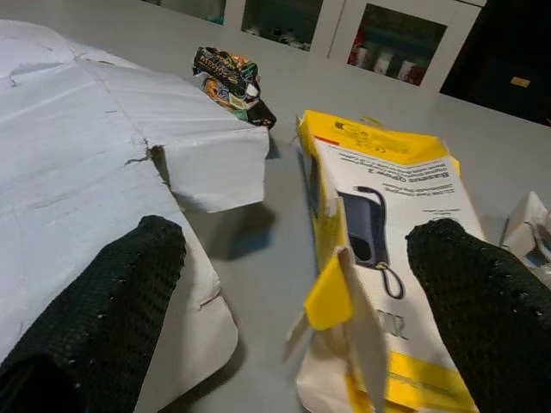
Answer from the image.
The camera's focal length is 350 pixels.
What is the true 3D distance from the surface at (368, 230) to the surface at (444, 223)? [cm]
7.0cm.
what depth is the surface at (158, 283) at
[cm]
7.9cm.
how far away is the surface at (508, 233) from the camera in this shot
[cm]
20.5cm.
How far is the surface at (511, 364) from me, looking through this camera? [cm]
6.3cm.
